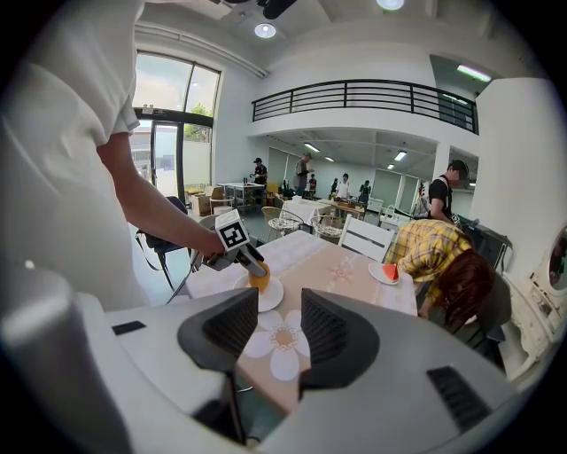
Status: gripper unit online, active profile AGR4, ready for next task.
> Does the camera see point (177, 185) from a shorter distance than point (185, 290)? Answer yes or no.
no
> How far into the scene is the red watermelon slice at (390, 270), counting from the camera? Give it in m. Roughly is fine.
0.5 m
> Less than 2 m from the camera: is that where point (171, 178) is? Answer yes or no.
no
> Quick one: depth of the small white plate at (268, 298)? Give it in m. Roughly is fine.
0.4 m
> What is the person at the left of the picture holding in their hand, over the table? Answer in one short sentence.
It is a hand-held gripper with a black-and-white square marker on it.
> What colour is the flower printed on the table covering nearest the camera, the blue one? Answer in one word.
White
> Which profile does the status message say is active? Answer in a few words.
Profile AGR4
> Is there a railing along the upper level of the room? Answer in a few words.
Yes, there is.
